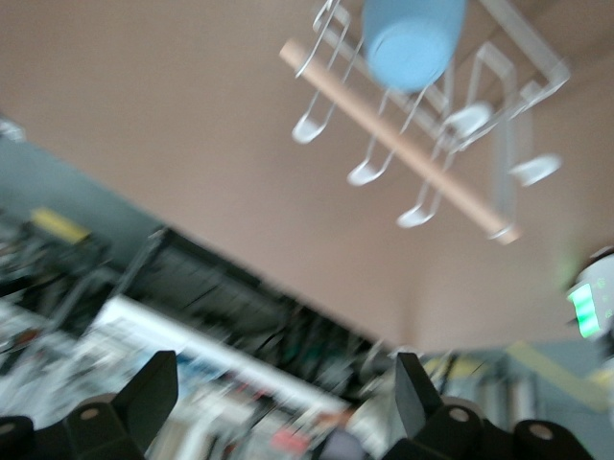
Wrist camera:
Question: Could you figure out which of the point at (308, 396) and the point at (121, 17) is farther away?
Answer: The point at (308, 396)

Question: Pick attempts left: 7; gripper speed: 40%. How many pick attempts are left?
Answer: There are 7 pick attempts left.

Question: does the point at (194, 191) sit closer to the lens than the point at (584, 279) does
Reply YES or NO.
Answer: NO

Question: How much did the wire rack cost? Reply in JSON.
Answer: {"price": null, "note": "can't tell from the photo"}

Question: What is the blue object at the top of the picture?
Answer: It looks like a light blue cup.

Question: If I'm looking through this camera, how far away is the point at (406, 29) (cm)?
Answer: ~22 centimetres

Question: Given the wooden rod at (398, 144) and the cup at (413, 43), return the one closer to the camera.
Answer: The cup

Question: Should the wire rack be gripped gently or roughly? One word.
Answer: Gently

